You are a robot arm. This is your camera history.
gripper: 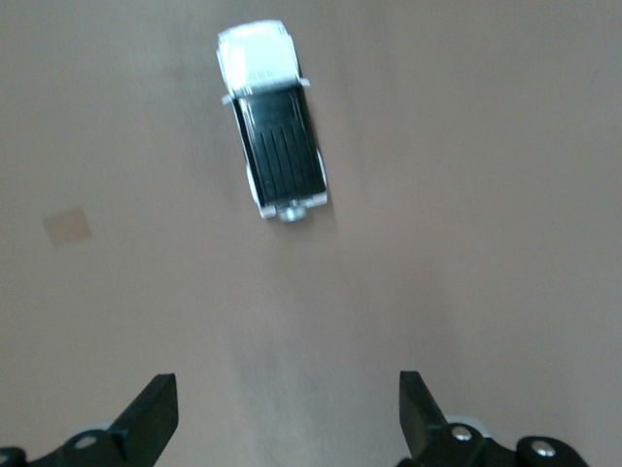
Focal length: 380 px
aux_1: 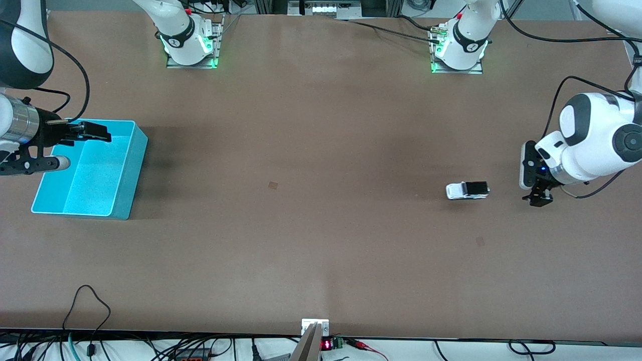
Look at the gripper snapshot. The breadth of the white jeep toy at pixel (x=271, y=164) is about 4.8 centimetres.
